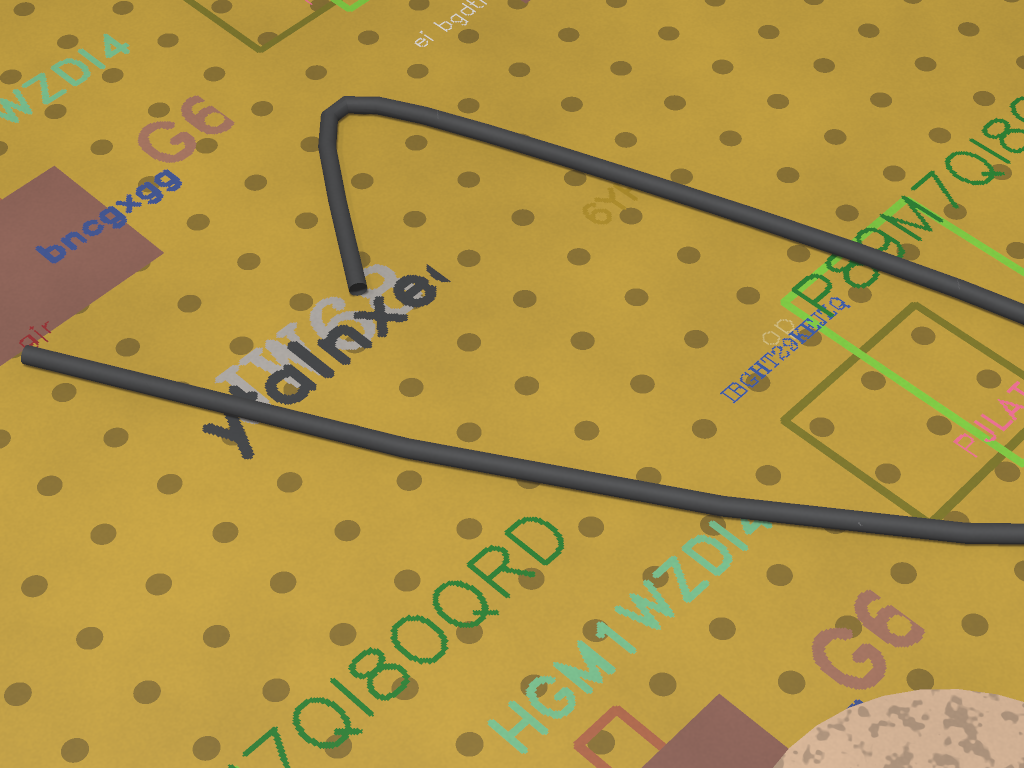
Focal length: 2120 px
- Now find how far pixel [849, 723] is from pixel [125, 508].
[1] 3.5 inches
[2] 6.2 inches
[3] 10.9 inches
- 2
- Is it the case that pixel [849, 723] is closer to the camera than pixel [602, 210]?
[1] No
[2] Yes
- 2
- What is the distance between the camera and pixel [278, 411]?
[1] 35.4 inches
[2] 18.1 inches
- 2
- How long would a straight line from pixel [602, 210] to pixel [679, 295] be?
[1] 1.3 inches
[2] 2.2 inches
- 1
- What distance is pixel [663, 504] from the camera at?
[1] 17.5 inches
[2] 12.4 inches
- 1
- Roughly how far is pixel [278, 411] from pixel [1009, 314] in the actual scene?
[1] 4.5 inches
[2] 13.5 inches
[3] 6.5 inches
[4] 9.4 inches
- 3
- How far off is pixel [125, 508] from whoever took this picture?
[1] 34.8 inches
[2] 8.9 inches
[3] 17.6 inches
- 3
